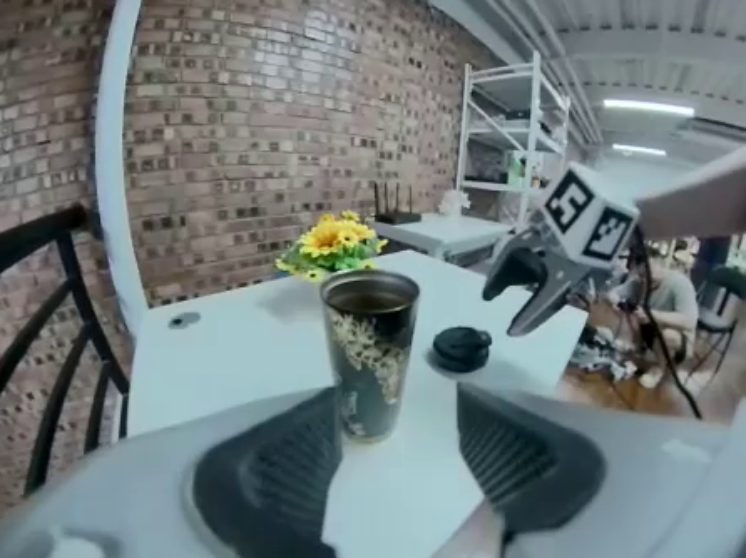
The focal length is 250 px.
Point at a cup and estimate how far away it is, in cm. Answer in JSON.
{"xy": [370, 353], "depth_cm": 18.2}
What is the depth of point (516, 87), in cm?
158.1
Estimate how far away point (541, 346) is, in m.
0.388
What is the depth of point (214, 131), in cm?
86.0
